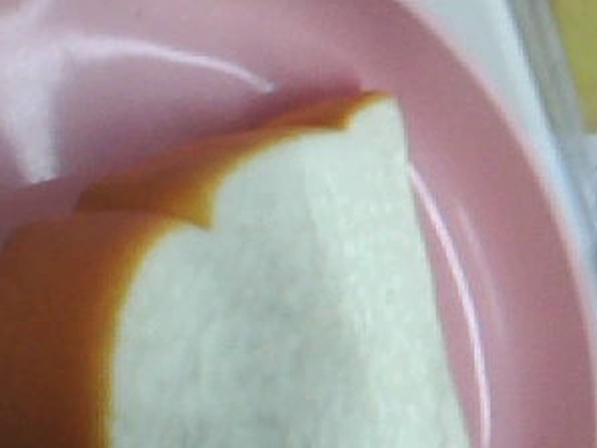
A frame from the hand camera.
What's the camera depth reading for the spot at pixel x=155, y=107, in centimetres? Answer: About 19.5 centimeters.
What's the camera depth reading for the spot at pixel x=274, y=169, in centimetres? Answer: About 14.2 centimeters.
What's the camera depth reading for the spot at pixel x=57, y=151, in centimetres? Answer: About 18.2 centimeters.
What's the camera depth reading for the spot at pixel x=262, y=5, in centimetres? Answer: About 19.8 centimeters.
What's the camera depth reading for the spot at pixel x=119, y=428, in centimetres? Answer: About 9.9 centimeters.
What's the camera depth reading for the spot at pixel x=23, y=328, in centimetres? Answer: About 10.4 centimeters.
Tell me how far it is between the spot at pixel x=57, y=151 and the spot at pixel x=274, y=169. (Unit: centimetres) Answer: About 5.8 centimeters.
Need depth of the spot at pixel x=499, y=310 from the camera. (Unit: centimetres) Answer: About 23.7 centimeters.
